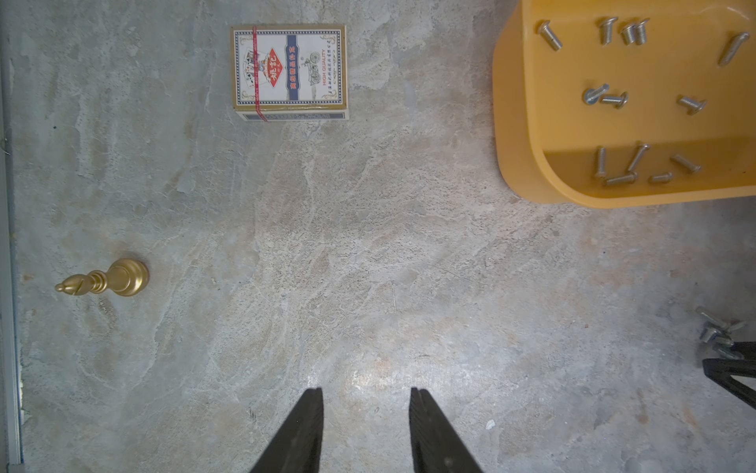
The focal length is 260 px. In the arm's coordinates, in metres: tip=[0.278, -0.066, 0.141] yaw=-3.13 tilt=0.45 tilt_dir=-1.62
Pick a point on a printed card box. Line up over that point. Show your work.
Printed card box: pixel (290, 69)
Spot straight below the gripper: (363, 308)
Offset right in the image ~ -0.055 m
Offset up in the image ~ 0.175 m
Image right, in the arm's axes = (cos(yaw), sin(yaw)) = (cos(-3.13), sin(-3.13)) = (-1.000, -0.012)
Image up, in the arm's axes = (-sin(yaw), cos(yaw)) = (0.012, -1.000)
Move = offset right * image right + offset up * image up = -0.055 * (-1.000, -0.012) + 0.175 * (0.012, -1.000) = (0.057, -0.174) m
New position = tip + move = (0.278, -0.066) + (0.057, -0.174) = (0.335, -0.240) m
Distance to move = sqrt(0.057**2 + (-0.174)**2) = 0.183 m
Lined up already (within 0.02 m)? 0.183 >= 0.02, so no
